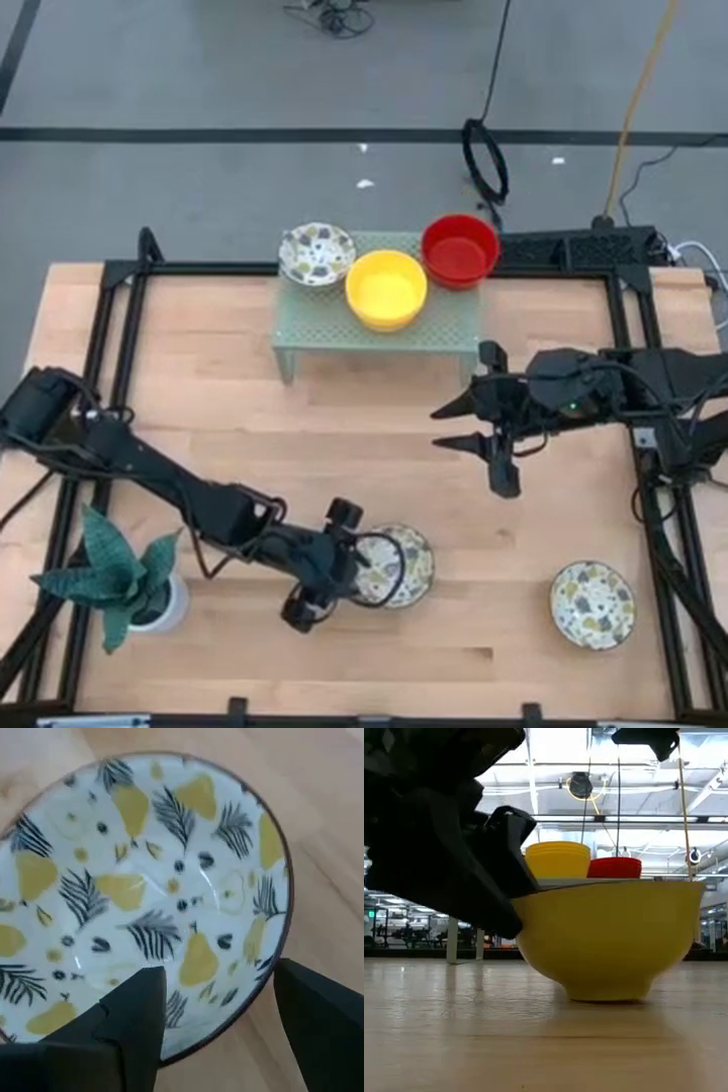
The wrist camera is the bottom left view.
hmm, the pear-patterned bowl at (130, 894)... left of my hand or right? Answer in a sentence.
With respect to the fingers, the pear-patterned bowl at (130, 894) is located on the left.
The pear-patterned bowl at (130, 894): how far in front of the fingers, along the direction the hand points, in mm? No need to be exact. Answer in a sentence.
The remaining forward travel before the fingers are even with the pear-patterned bowl at (130, 894) is 51 mm.
